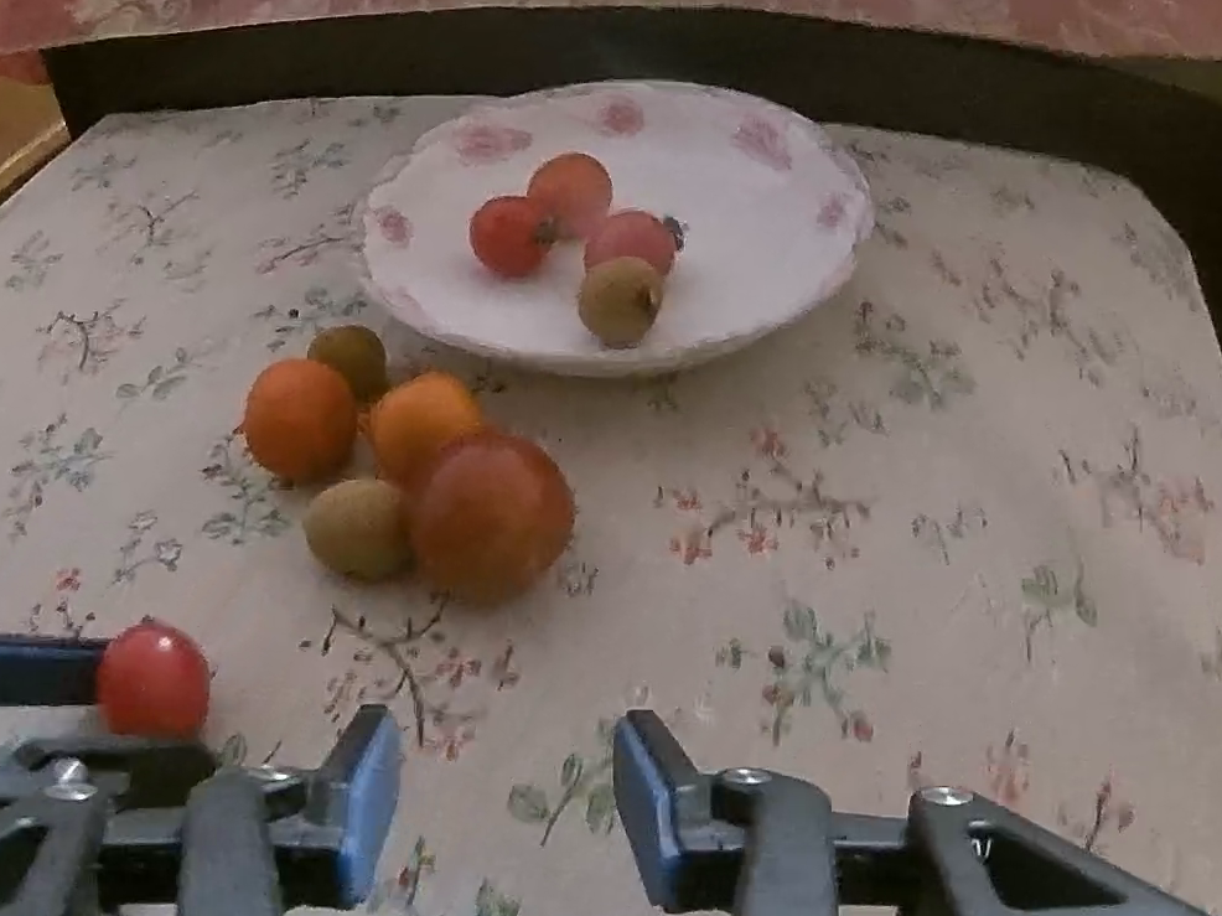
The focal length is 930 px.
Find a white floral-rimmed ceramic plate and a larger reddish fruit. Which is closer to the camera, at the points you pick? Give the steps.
White floral-rimmed ceramic plate: pixel (773, 206), depth ≈ 32.0 cm
Larger reddish fruit: pixel (491, 508), depth ≈ 22.3 cm
Compare the depths: 22.3 < 32.0
Closer to the camera: larger reddish fruit
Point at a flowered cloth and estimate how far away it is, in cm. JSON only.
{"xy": [945, 531], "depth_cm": 23.4}
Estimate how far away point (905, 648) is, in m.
0.214
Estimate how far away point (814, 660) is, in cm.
21.7
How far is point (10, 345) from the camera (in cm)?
35.7
